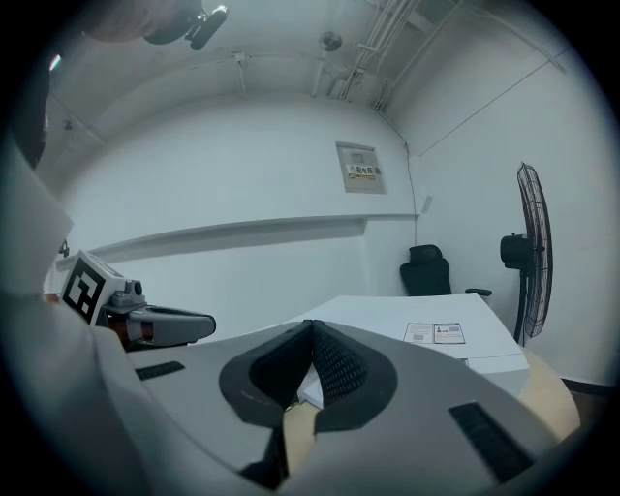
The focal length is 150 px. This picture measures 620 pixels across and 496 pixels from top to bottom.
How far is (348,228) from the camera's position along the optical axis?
50.63 inches

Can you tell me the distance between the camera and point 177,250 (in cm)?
94.8

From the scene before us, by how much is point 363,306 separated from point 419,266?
3.627ft

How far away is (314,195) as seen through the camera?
110.0 cm

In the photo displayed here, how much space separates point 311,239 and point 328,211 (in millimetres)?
271

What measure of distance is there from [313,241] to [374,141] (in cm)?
129.7

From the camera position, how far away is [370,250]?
1.247 metres

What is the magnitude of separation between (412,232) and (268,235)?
1379 mm

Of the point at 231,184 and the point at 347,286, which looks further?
the point at 347,286

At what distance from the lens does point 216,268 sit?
1019mm

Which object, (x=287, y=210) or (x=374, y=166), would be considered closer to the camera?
(x=287, y=210)

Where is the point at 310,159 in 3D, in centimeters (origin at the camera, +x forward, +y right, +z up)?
(112.6, -2.1, 76.8)

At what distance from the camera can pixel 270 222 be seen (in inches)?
42.20

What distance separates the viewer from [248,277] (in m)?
1.070

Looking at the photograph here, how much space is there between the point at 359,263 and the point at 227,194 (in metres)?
1.232

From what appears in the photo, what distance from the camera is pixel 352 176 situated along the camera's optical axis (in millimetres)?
1225

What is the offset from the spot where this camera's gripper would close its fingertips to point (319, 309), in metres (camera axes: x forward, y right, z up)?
(0.324, 0.026, -0.131)

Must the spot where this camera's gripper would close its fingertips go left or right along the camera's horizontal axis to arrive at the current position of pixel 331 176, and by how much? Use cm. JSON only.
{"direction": "right", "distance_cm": 16.6}

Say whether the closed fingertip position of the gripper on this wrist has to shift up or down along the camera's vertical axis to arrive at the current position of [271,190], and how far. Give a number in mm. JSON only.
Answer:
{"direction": "up", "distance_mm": 499}

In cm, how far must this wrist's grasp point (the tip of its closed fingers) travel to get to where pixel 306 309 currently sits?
113.2

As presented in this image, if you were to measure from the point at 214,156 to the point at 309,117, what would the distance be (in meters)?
0.983

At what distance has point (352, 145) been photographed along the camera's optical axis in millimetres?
1266

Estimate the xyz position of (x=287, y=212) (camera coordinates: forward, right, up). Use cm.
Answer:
(104.0, -18.8, 27.1)

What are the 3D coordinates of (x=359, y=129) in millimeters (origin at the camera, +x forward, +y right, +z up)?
(1293, 513, 1317)
